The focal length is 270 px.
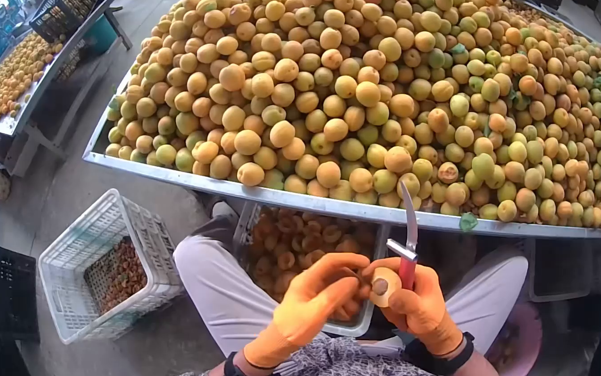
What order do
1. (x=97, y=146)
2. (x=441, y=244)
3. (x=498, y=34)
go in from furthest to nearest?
(x=441, y=244)
(x=97, y=146)
(x=498, y=34)

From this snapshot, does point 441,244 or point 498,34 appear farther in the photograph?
point 441,244

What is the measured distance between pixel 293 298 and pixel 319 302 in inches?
1.14

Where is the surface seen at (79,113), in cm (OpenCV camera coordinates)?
(-122.2, -38.0, 110.7)

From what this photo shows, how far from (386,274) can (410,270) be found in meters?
0.026

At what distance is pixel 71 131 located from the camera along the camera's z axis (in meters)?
1.051

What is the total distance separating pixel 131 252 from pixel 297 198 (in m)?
0.778

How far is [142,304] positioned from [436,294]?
30.77 inches

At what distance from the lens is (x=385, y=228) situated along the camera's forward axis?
0.620 meters

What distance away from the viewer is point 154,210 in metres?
0.945

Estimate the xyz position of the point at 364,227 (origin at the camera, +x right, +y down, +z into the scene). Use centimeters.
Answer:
(16.8, 10.5, 70.4)

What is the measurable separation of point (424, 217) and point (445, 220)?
0.143 feet

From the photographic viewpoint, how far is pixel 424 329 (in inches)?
10.13

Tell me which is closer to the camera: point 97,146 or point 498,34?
point 498,34

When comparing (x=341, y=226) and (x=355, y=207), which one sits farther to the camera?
(x=341, y=226)

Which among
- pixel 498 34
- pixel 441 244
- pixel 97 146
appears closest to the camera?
pixel 498 34

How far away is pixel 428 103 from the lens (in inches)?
20.30

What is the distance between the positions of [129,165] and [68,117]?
1077 millimetres

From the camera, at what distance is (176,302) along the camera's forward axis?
81.1cm

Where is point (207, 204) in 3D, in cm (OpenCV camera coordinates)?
(-31.8, 6.0, 90.0)

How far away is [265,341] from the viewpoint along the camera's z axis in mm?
268

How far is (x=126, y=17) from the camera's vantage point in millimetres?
1444

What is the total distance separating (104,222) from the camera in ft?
2.499
